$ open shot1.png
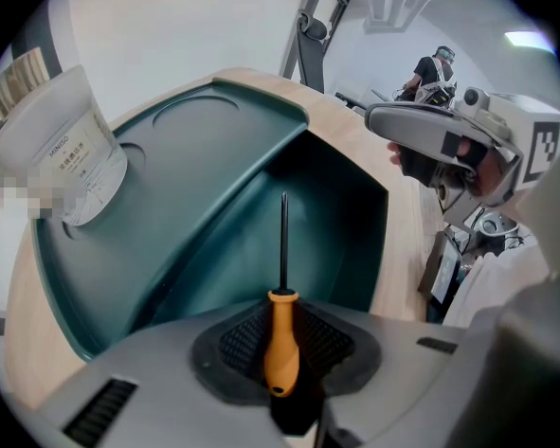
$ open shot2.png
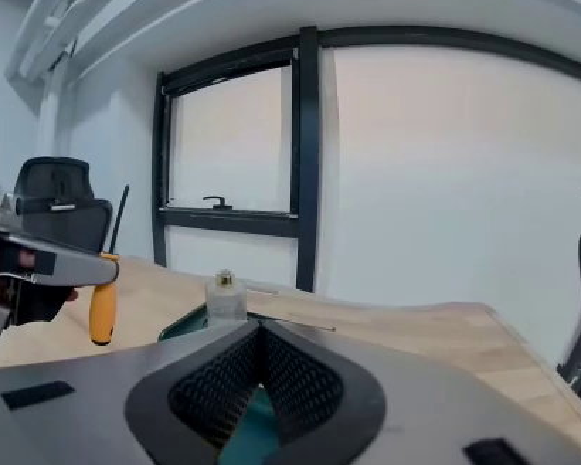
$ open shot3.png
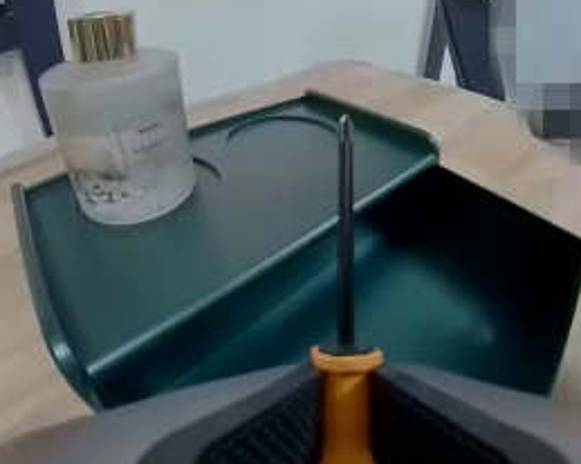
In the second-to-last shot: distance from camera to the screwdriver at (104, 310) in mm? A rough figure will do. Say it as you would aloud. One hundred fifty-three millimetres
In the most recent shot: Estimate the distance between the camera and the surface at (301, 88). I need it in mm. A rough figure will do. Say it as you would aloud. Five hundred twenty-six millimetres
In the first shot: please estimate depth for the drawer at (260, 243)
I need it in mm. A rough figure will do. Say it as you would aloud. One hundred thirty-one millimetres
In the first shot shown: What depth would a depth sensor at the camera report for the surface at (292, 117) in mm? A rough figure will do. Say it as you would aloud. One hundred twenty-three millimetres
